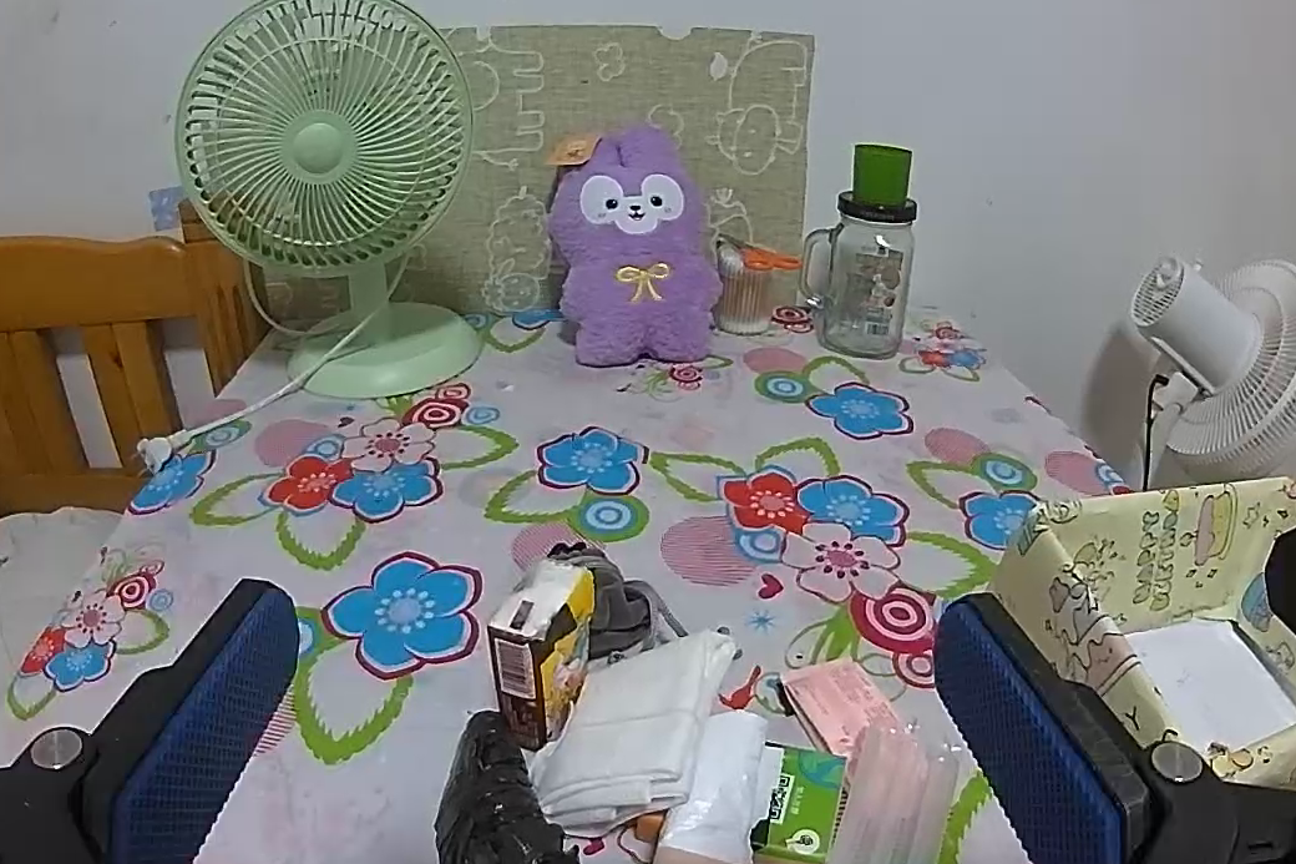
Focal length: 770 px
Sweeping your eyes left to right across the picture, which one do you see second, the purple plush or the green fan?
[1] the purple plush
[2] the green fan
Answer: [1] the purple plush
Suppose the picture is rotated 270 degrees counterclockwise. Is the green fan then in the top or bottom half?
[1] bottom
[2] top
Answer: [2] top
